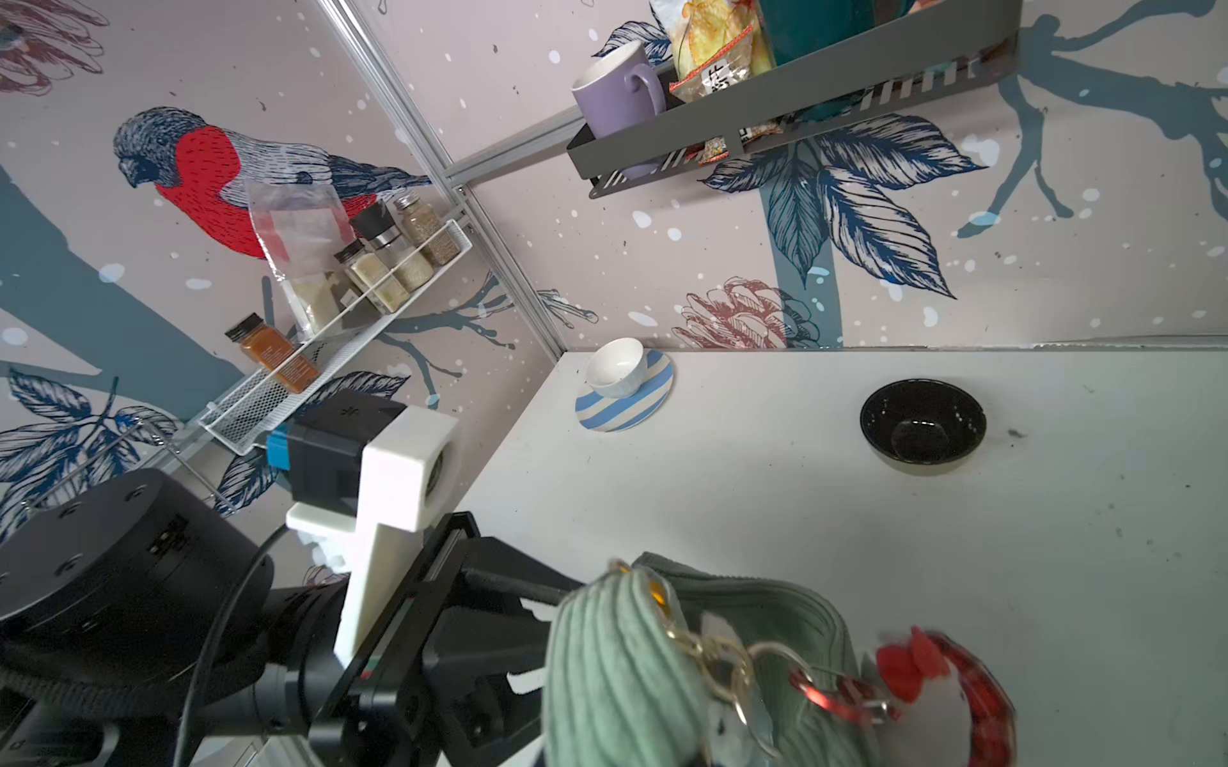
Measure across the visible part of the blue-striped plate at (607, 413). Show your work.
Physical size ≈ 19.4 cm
Opposite edges: (579, 420), (673, 370)
Size in the image = √((673 − 579)² + (420 − 370)²) = 106 px
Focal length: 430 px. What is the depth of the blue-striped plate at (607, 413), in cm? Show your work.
Depth = focal length × physical size ÷ size in the image = 430 × 19.4 ÷ 106 = 78.7 cm
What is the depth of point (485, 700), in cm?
16.4
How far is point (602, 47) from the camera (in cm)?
56.8
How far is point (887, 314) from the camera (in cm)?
64.0
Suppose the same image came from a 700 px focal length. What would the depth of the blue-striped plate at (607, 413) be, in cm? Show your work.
Depth = focal length × physical size ÷ size in the image = 700 × 19.4 ÷ 106 = 128.1 cm
